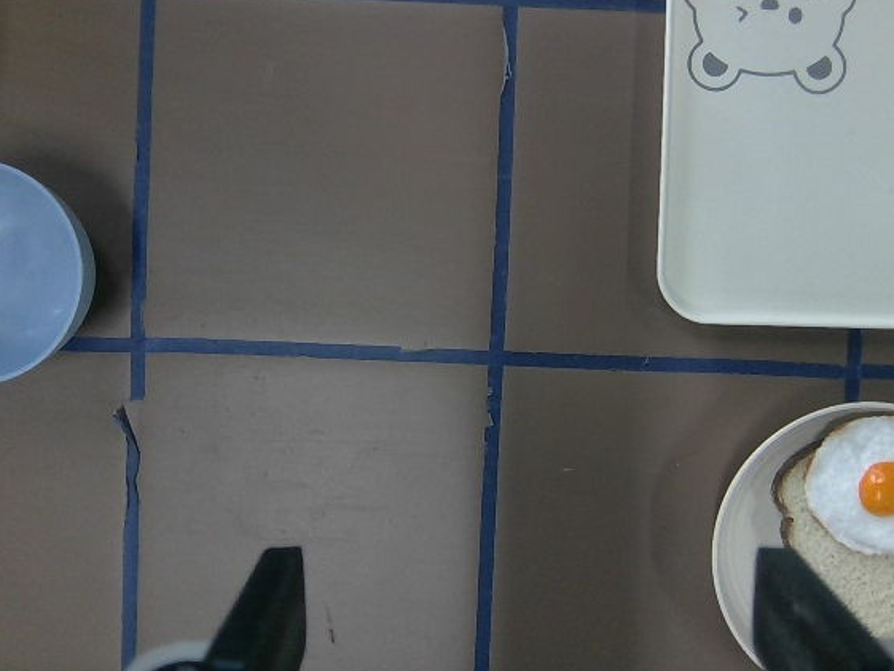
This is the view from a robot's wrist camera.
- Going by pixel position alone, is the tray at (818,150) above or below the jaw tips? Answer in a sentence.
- The tray at (818,150) appears above the jaw tips in the 2D image.
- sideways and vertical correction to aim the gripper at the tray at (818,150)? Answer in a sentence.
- The horizontal and vertical correction to target the tray at (818,150) is 0.223m to the right and 0.122m up.
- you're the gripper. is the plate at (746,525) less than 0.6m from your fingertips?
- yes
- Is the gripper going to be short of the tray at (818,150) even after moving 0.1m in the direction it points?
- yes
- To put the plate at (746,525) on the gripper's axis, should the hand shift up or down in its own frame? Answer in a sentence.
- For pointing at the plate at (746,525), the required vertical shift in the gripper's own frame is down.
